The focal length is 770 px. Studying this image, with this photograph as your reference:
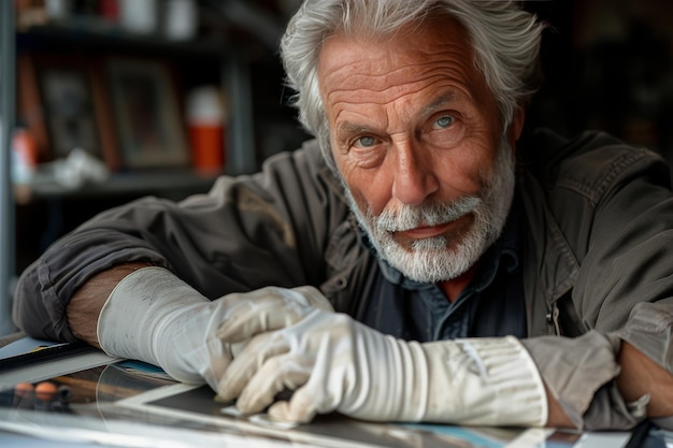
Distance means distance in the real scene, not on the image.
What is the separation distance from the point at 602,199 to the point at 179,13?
2.65 m

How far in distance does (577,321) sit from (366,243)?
43 cm

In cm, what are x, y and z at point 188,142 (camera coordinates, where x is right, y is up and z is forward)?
(-75, 41, 389)

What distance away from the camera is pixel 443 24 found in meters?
1.32

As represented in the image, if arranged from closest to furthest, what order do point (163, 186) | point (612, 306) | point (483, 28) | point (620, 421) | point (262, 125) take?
point (620, 421) < point (612, 306) < point (483, 28) < point (163, 186) < point (262, 125)

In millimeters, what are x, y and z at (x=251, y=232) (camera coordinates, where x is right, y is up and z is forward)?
(-172, -17, 1554)

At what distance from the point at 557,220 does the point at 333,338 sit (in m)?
0.65

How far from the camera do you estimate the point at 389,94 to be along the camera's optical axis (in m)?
1.27

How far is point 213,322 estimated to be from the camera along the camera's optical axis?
0.96m

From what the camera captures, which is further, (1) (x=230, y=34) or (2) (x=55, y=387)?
(1) (x=230, y=34)

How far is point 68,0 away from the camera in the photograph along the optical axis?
2980 mm

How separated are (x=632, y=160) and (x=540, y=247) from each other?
225 mm

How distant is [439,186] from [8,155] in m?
1.40

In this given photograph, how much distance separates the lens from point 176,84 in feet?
12.5

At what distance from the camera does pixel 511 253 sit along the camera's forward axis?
4.65ft

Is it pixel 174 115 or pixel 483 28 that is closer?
pixel 483 28

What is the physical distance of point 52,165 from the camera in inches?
120

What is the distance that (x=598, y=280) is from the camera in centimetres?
120

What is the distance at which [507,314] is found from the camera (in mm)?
1428

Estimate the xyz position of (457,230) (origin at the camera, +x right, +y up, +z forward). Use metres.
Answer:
(0.21, -0.01, 1.35)

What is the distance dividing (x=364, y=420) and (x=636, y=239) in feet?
1.87

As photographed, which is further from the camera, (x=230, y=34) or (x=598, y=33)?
(x=598, y=33)

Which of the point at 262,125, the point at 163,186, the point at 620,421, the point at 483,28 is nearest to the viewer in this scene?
the point at 620,421
